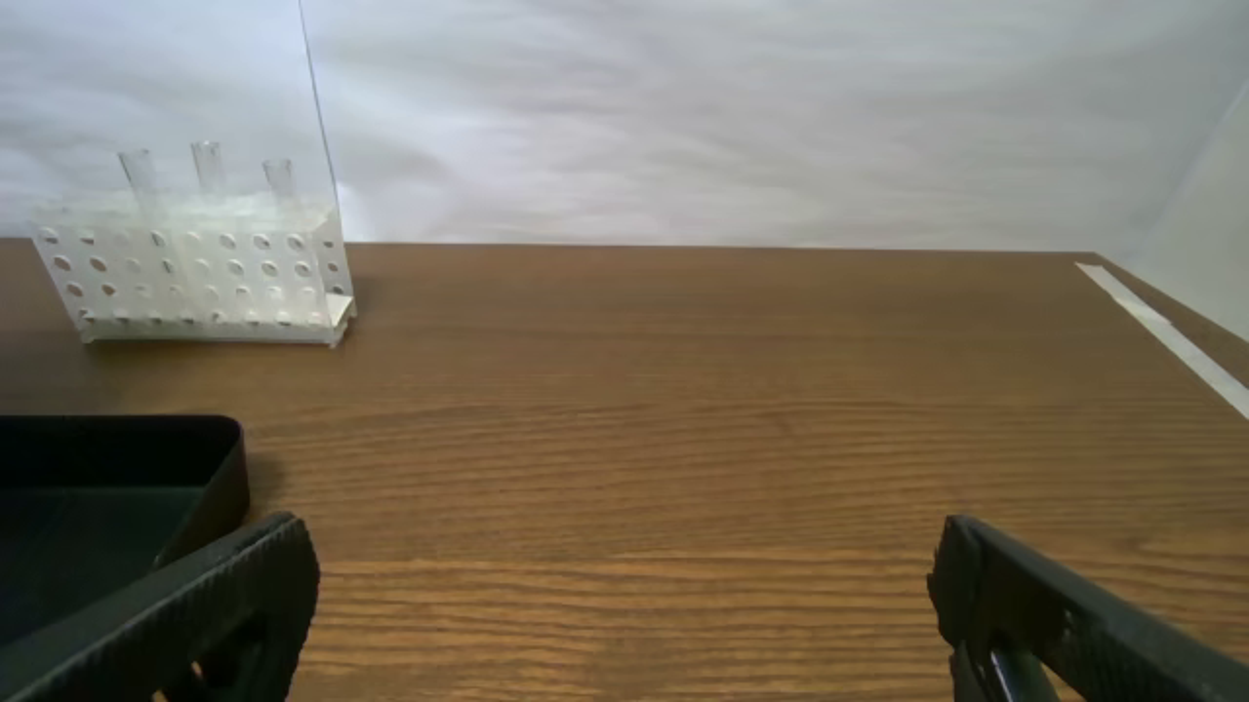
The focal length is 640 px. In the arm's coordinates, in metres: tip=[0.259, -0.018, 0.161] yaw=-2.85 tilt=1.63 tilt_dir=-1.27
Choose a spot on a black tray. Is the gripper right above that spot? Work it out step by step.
Black tray: pixel (123, 486)
Spot straight below the gripper: below the picture
Offset right in the picture ≈ -0.261 m
Offset up in the picture ≈ 0.156 m
Picture right, in the arm's axes = (cos(yaw), sin(yaw)) = (cos(-2.85), sin(-2.85)) = (-0.958, -0.287)
Picture up, in the arm's axes = (-sin(yaw), cos(yaw)) = (0.287, -0.958)
Move = offset right × picture right + offset up × picture up = -0.261 × (-0.958, -0.287) + 0.156 × (0.287, -0.958) = (0.295, -0.075) m
Goal = tip + move = (0.259, -0.018) + (0.295, -0.075) = (0.554, -0.093) m
Distance to move = √(0.295² + (-0.075)²) = 0.304 m
Lined up (within 0.02 m)? 0.304 ≥ 0.02, so no
